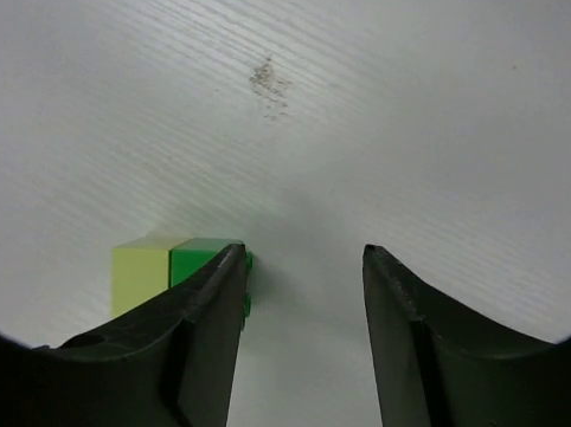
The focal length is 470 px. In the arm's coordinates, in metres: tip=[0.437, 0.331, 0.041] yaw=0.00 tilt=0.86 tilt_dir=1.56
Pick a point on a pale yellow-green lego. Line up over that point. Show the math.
Pale yellow-green lego: at (139, 261)
Going straight down, the gripper lands at: (303, 243)
Error right in the image ≈ -0.054 m
Error up in the image ≈ -0.002 m
Image right, in the arm's axes = (cos(yaw), sin(yaw)) = (cos(0.00), sin(0.00)) = (1.000, 0.000)
Image up, in the arm's axes = (-sin(yaw), cos(yaw)) = (0.000, 1.000)
Move = error right * image right + error up * image up = -0.054 * (1.000, 0.000) + (-0.002) * (0.000, 1.000) = (-0.054, -0.002) m
Target = tip + move = (0.437, 0.331) + (-0.054, -0.002) = (0.383, 0.329) m
Distance to move = sqrt((-0.054)^2 + (-0.002)^2) = 0.054 m
Already lined up (within 0.02 m)? 0.054 >= 0.02, so no
